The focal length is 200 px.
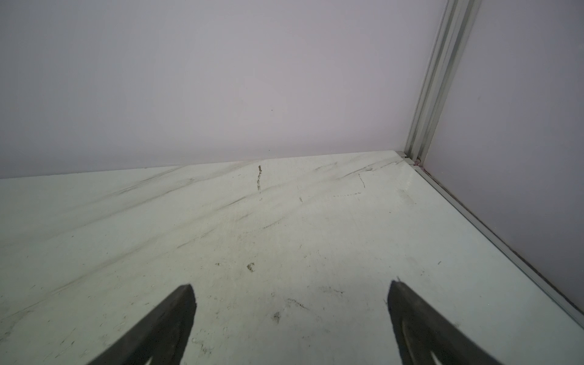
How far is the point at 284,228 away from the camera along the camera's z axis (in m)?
0.266

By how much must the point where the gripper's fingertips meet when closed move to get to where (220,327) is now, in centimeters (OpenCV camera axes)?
(-5.8, 7.3, 8.5)

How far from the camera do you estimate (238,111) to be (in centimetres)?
37.6

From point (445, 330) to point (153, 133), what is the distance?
1.488 ft

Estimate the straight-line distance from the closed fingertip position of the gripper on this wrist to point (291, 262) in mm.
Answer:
139

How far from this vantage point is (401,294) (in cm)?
8.4

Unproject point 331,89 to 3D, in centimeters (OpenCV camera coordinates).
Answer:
(7.8, -14.8, 37.2)

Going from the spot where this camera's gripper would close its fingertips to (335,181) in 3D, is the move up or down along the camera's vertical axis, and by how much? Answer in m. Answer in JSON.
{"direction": "up", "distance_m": 0.043}

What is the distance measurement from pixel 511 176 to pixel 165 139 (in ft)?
1.767

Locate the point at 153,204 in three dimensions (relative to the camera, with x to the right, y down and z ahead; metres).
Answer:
(-0.203, 0.040, 0.307)

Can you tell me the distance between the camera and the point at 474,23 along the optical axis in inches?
11.79

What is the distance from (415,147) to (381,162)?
3.68 inches

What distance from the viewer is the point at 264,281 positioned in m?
0.210

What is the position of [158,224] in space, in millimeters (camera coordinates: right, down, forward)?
(-175, 61, 276)

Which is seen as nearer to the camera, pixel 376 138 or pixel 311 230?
pixel 311 230

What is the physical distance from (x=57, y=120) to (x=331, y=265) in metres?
0.503

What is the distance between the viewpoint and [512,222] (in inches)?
10.20

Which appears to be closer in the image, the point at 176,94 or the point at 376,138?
the point at 176,94

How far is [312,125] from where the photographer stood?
0.403m

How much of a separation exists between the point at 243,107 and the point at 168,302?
0.337 meters

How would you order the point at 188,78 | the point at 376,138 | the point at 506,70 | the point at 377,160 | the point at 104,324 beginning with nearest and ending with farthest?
1. the point at 104,324
2. the point at 506,70
3. the point at 188,78
4. the point at 377,160
5. the point at 376,138

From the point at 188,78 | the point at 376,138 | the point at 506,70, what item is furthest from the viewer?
the point at 376,138

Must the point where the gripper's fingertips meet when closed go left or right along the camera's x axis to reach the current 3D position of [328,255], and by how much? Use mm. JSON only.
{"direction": "right", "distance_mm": 46}

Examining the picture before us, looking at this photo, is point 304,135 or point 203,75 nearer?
point 203,75

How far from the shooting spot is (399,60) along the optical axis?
1.180 feet

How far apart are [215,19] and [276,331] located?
14.99 inches

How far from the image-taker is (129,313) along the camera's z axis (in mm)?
189
